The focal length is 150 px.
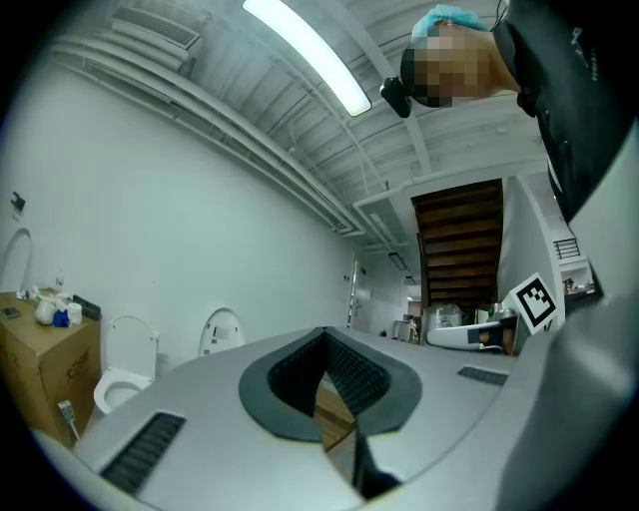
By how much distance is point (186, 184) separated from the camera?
1062 millimetres

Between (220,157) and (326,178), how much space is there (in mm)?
1373

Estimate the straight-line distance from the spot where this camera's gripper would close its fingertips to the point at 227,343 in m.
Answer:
1.52

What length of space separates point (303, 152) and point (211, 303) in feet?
6.39

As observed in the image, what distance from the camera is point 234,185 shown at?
56.48 inches

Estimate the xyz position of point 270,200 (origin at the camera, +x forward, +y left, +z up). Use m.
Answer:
(1.773, 0.623, 0.676)

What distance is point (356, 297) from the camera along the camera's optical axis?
2958 mm

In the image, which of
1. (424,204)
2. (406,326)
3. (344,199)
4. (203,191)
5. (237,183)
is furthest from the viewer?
(406,326)

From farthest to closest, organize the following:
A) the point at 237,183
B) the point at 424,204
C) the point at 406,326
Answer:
the point at 406,326 → the point at 424,204 → the point at 237,183

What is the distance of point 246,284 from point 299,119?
183.3 cm

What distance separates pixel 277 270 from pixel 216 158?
1.46m

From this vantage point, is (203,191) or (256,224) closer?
(203,191)

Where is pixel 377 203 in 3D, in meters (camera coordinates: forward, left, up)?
(2.200, -0.902, 0.798)

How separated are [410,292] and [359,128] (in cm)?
407.1

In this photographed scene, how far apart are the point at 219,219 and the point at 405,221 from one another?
255.4 cm

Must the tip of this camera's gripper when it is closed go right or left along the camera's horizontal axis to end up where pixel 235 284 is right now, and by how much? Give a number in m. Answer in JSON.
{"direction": "left", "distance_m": 0.843}

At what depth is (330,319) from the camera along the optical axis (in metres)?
2.35

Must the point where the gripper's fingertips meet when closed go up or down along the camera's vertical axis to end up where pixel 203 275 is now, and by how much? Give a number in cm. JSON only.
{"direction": "down", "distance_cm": 14.3}

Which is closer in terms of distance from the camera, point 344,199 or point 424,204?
point 424,204

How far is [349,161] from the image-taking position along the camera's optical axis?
5.545ft

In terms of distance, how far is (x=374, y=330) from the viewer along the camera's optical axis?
341.0 cm

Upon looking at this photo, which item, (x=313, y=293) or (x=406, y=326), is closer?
(x=313, y=293)

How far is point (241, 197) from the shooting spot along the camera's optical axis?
58.73 inches

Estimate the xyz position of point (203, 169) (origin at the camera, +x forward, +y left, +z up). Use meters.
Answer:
(1.180, 1.180, 0.861)

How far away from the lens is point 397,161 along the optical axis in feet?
5.00

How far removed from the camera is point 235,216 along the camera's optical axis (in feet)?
4.69

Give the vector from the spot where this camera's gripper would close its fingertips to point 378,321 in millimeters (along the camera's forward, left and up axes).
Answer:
(3430, -1504, -1691)
